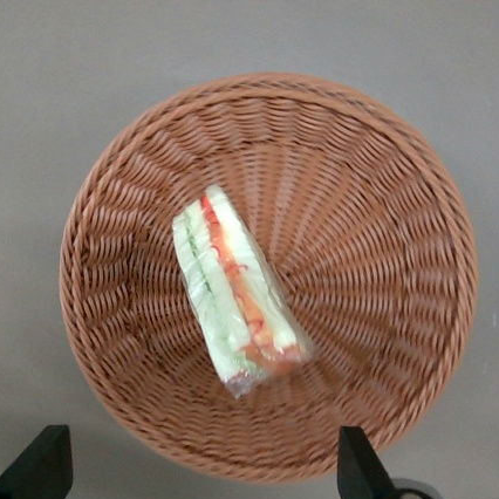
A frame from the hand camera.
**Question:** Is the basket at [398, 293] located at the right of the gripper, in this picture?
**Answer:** Yes.

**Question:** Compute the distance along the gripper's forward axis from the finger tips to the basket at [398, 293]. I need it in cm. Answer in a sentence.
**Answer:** Moving straight along its axis, the tool tip reaches the level of the basket at [398, 293] after 19.6 cm.

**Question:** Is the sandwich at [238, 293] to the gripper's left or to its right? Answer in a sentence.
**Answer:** The sandwich at [238, 293] is positioned to the gripper's right.

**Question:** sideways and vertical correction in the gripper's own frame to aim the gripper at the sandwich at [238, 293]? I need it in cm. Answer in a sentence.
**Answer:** The sideways and vertical offset from the gripper's axis to the sandwich at [238, 293] is 1.1 cm right and 3.0 cm up.

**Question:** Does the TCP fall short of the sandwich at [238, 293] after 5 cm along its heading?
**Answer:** Yes.

